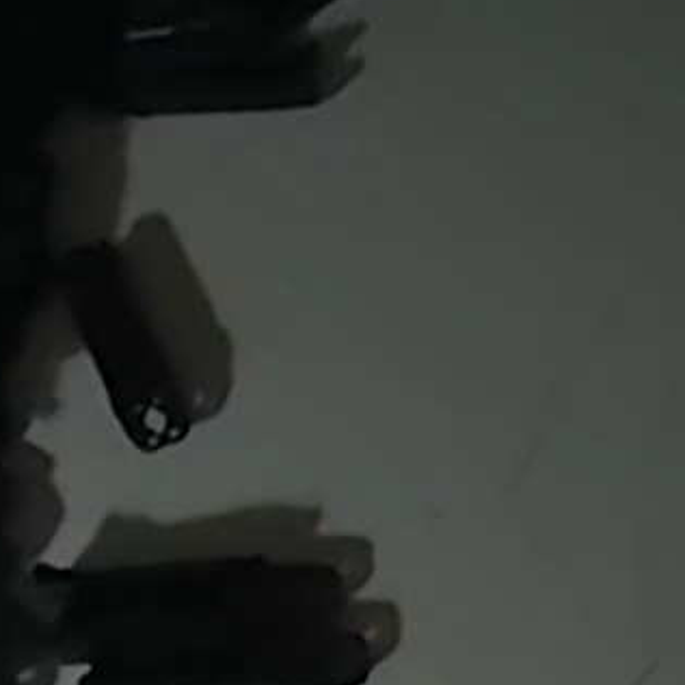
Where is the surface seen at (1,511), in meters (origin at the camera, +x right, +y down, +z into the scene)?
(-0.077, 0.038, 0.358)

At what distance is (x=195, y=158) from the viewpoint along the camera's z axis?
42.8cm

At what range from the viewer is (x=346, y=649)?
0.332m

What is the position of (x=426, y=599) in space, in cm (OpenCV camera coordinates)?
(1.9, 5.7, 34.4)

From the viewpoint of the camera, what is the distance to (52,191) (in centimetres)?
41.4

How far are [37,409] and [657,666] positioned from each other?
159 mm

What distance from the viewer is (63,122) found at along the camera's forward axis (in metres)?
0.429

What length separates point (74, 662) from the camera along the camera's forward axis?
1.094 ft

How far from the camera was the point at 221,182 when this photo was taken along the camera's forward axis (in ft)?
1.391

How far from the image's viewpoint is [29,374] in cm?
38.5

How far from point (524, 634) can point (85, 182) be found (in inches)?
6.76

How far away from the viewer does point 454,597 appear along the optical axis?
1.128ft

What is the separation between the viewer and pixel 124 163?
1.410 ft

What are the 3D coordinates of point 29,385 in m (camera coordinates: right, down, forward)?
(-0.075, 0.011, 0.383)

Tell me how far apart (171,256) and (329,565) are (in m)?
0.102

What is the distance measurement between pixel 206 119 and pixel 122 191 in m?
0.032
